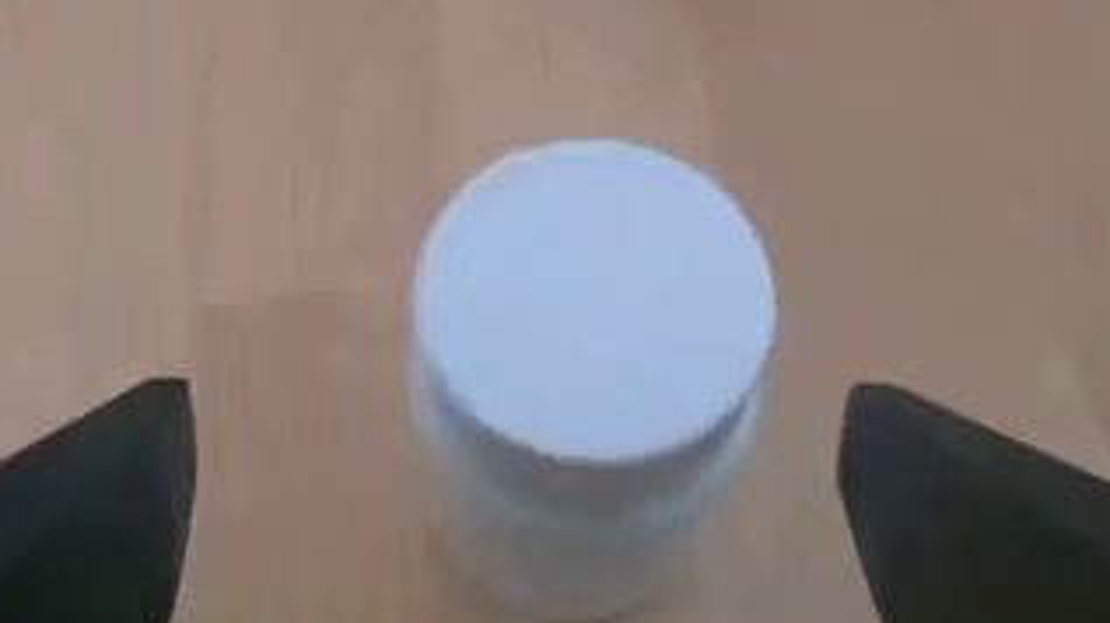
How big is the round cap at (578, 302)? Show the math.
True span ≈ 3.5 cm
Edge pixels: (414, 302), (772, 302)
Span in pixels = 772 - 414 = 358 px
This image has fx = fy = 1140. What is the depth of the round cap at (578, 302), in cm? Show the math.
Distance from the camera = focal length × true span / span in pixels = 1140 × 3.5 / 358 = 11.1 cm
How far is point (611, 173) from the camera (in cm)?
11.9
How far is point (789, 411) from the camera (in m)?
0.176
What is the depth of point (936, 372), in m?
0.177
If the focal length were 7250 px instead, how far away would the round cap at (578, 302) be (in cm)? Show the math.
Distance from the camera = focal length × true span / span in pixels = 7250 × 3.5 / 358 = 70.9 cm
